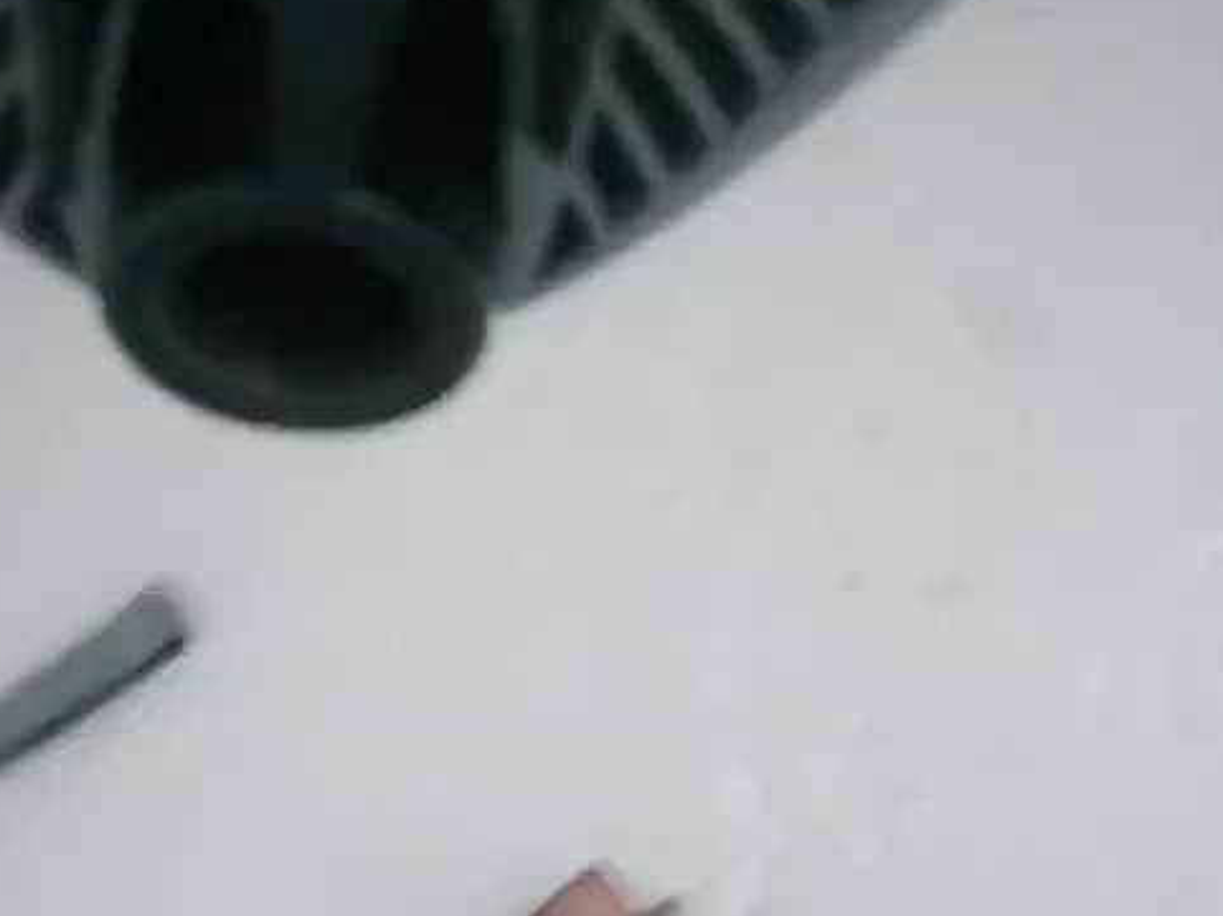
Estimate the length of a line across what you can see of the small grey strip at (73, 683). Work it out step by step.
Actual size ≈ 1.4 cm
Endpoints: (56, 659), (94, 712)
Apparent size = sqrt((94 - 56)^2 + (712 - 659)^2) = 65 px
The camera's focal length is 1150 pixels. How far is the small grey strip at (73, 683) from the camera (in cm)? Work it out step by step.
Distance from the camera = focal length * actual size / apparent size = 1150 * 1.4 / 65 = 24.8 cm
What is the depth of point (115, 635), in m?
0.249
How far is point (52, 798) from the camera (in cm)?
25.2
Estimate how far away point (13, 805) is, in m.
0.251
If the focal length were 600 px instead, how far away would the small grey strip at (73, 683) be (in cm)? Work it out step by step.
Distance from the camera = focal length * actual size / apparent size = 600 * 1.4 / 65 = 12.9 cm
